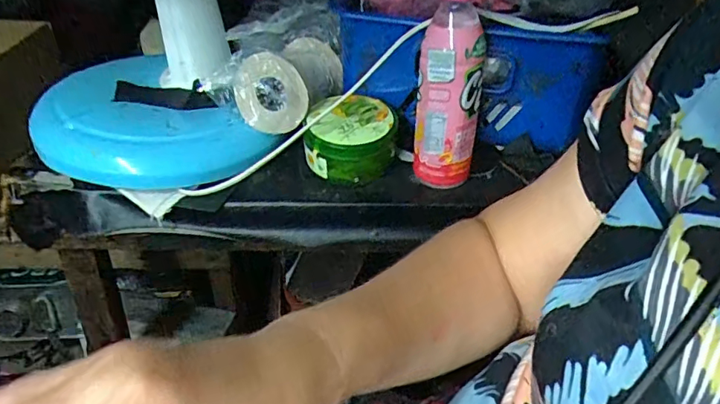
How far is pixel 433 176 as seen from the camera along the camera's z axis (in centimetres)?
55.6

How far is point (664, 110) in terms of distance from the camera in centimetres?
22.5

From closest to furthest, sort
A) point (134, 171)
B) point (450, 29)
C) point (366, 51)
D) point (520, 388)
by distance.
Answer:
point (520, 388)
point (450, 29)
point (134, 171)
point (366, 51)

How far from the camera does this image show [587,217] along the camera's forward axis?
0.277m

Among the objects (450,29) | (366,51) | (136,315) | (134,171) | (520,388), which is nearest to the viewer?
(520,388)

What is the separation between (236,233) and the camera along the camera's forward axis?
0.555 m

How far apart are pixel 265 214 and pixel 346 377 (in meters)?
0.346

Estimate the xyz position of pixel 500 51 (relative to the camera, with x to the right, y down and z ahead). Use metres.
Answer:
(0.140, -0.151, 0.517)

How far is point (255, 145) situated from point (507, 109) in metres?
0.284

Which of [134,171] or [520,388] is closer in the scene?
[520,388]

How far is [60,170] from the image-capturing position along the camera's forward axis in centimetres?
54.0

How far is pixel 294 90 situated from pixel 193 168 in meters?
0.135

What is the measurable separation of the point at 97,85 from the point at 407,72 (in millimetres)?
389

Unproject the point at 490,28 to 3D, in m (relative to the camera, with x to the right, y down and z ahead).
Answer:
(0.125, -0.166, 0.494)

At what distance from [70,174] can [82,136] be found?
0.042 meters

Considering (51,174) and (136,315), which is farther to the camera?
(136,315)

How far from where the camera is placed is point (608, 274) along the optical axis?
244mm

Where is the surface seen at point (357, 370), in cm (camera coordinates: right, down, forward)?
(-0.1, 7.7, 23.4)

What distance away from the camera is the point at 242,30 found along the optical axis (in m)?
0.631

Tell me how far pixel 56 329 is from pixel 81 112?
0.446 m

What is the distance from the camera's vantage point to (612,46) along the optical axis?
535 millimetres

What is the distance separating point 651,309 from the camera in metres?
0.199

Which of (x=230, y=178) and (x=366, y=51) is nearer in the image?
(x=230, y=178)
